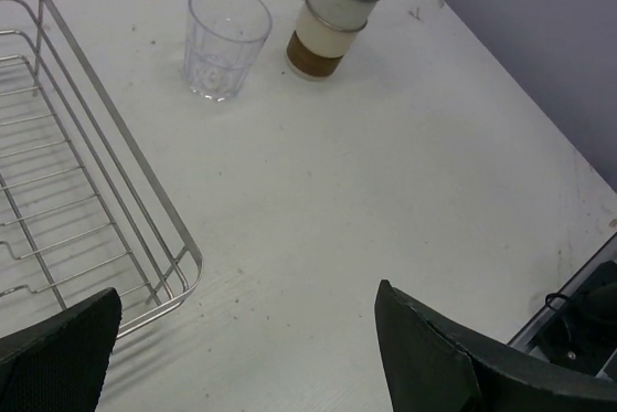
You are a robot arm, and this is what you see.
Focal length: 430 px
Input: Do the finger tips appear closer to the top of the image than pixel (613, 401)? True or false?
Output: True.
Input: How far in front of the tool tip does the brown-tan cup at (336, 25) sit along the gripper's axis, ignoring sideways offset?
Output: 0.406 meters.
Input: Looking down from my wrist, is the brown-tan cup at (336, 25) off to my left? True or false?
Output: False.
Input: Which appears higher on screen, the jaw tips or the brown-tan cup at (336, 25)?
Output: The brown-tan cup at (336, 25).
